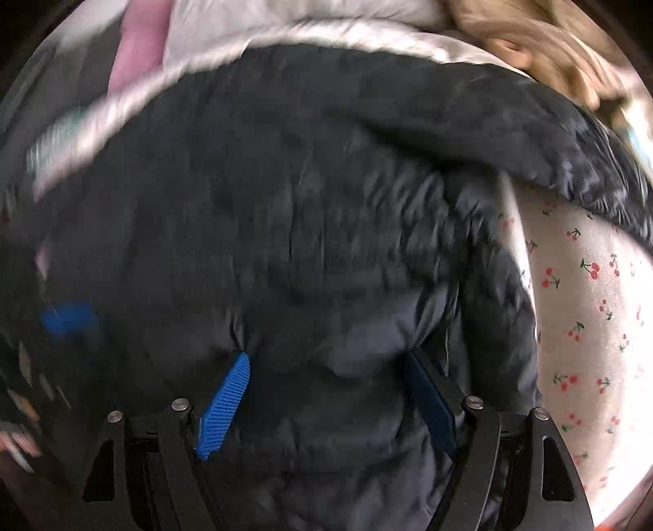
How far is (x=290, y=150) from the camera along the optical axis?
0.598ft

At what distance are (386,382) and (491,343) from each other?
0.061 metres

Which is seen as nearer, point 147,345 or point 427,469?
point 427,469

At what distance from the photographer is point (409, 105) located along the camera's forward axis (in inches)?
7.04

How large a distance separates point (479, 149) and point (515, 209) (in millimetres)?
52

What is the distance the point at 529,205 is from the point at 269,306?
20.8cm

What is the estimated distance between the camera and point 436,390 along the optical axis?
0.080m

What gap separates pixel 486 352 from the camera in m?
0.111

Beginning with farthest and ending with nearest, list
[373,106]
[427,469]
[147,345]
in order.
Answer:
[373,106] → [147,345] → [427,469]

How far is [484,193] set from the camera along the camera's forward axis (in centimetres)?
14.9

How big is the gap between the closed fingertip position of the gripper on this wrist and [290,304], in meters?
0.034

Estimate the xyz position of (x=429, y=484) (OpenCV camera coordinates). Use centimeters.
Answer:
(5.3, 10.5, 9.0)

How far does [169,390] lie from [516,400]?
0.198m

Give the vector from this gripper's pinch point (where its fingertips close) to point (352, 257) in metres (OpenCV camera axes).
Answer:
(0.014, -0.051, 0.016)

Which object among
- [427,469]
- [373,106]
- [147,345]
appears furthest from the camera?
[373,106]

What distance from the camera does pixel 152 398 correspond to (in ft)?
0.399

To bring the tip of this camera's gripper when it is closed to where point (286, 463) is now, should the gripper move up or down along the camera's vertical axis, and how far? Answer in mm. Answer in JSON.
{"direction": "down", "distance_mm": 54}

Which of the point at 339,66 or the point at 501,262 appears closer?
the point at 501,262

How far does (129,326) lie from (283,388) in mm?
134

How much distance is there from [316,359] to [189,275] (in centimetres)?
10.5

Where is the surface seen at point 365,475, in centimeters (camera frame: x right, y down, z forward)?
(1.9, 9.5, 9.5)

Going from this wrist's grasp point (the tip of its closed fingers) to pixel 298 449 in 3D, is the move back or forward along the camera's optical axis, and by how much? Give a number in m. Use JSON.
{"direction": "back", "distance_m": 0.026}

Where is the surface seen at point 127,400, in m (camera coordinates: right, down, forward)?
(-0.145, 0.086, 0.124)

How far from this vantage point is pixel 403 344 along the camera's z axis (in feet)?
0.401

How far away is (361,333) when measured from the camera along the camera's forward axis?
122 mm

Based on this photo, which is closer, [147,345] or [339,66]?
[147,345]

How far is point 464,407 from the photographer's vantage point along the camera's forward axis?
0.223 feet
